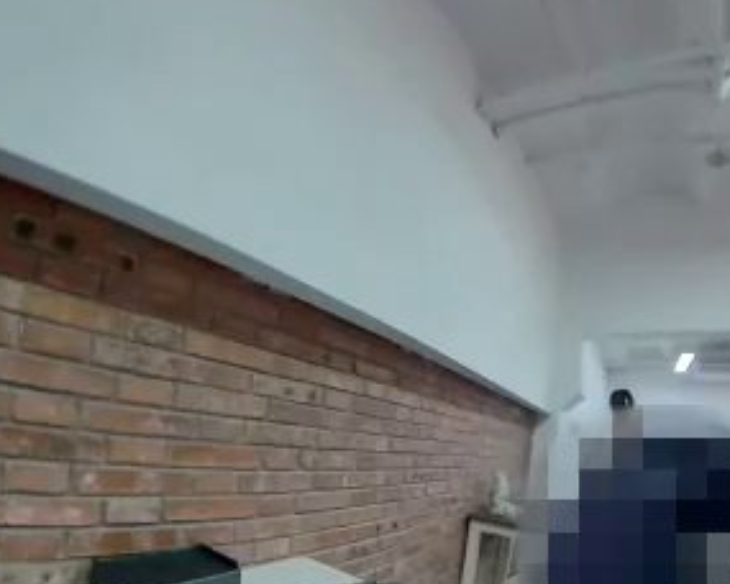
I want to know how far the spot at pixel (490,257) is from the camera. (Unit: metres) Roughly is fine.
1.83 m
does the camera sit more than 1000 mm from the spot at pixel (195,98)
no
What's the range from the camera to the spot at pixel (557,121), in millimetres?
1949 mm
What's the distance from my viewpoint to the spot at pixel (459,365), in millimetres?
1501 mm
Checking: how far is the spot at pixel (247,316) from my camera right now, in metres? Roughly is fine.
0.89 m
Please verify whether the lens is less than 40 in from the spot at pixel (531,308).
no
